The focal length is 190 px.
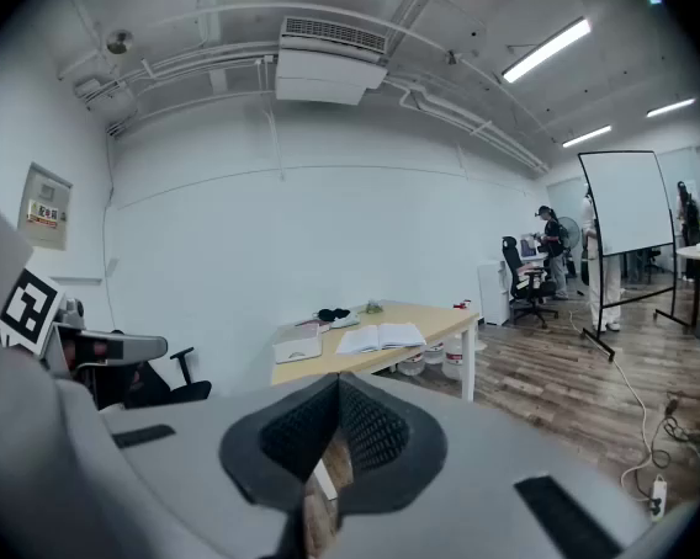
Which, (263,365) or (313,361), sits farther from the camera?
(263,365)

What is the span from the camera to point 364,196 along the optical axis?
178.2 centimetres

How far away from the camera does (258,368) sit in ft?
4.56

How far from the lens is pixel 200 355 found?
4.011 feet

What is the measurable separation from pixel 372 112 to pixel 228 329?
113.69 inches

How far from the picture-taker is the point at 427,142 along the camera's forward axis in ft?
7.08

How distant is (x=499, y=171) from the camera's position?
2827 mm

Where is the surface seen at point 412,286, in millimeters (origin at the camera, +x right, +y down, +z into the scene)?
(663, 70, 1930)

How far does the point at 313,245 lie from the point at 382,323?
92.6cm

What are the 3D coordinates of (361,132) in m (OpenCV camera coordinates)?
(0.146, -1.689, 1.820)

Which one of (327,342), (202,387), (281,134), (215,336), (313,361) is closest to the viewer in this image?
(313,361)

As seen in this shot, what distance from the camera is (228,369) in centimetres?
130.1

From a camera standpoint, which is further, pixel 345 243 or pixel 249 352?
pixel 345 243

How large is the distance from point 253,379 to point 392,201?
2204 mm

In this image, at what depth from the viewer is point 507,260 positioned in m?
2.06

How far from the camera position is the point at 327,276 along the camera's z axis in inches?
63.99

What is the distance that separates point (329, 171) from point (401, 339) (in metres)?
1.65

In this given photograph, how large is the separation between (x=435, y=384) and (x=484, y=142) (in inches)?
170.30

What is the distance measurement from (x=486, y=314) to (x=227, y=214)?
10.809 ft

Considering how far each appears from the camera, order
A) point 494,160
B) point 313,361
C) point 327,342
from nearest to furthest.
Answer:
1. point 313,361
2. point 327,342
3. point 494,160

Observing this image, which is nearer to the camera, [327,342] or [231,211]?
[327,342]

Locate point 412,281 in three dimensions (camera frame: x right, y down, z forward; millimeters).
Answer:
(663, 18, 1932)

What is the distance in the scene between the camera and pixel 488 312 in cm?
227.1
